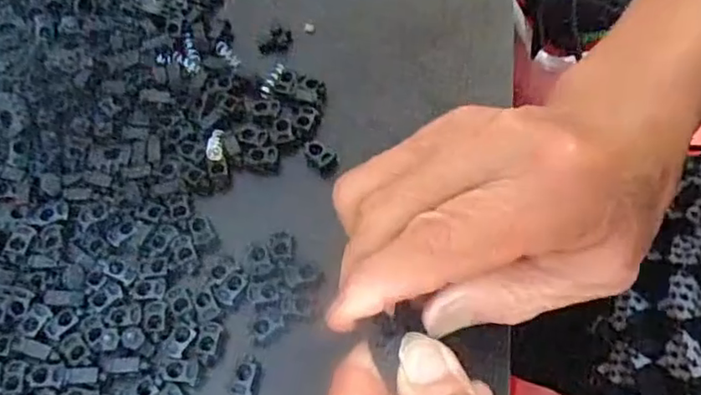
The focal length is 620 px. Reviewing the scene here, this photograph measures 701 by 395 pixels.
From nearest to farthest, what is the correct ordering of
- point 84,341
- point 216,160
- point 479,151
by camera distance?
point 479,151
point 84,341
point 216,160

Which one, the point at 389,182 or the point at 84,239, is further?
the point at 84,239

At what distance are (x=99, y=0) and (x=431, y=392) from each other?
26.2 centimetres

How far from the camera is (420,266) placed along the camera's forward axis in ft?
0.579

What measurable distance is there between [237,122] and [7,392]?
0.147 metres

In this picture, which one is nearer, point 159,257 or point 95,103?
point 159,257

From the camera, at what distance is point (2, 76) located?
29.7 centimetres

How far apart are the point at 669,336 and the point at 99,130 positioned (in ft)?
0.912

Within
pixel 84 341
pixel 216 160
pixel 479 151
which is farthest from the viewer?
pixel 216 160

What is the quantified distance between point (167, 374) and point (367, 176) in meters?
0.115

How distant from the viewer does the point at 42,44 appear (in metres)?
0.308

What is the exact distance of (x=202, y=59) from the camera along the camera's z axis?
0.314m

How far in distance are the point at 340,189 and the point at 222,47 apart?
0.154 m

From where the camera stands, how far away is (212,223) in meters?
0.271

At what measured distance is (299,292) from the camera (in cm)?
25.0

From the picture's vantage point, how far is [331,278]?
25.1 cm

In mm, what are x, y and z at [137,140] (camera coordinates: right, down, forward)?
(-100, -27, 291)

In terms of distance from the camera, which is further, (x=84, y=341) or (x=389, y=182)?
(x=84, y=341)

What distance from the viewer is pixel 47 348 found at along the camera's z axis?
0.247m

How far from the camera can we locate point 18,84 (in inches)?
11.57

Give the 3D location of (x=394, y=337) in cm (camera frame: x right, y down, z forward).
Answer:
(1.4, 4.5, 19.6)

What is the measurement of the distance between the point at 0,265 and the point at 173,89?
0.360 ft

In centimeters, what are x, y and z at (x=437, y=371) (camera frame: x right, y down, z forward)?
(2.7, 5.4, 19.2)
